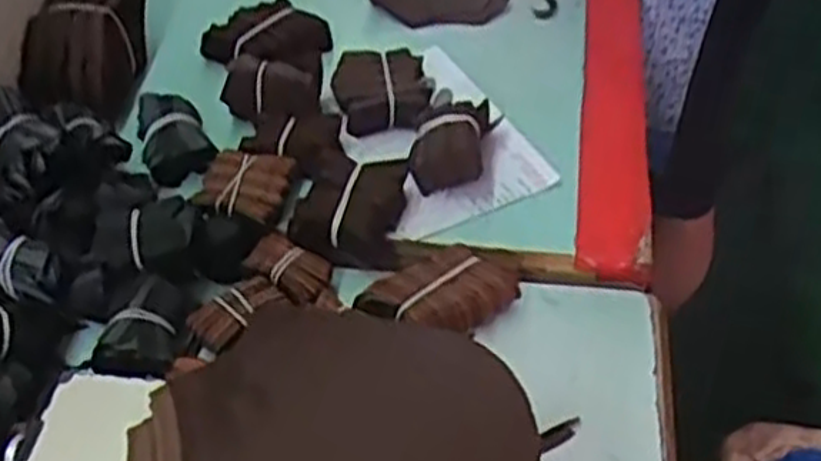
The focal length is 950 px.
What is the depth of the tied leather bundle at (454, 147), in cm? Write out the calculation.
Edges: (455, 101), (455, 188)
Real size ≈ 7.2 cm
Apparent size = 188 - 101 = 87 px
Distance from the camera = focal length * real size / apparent size = 950 * 7.2 / 87 = 78.6 cm
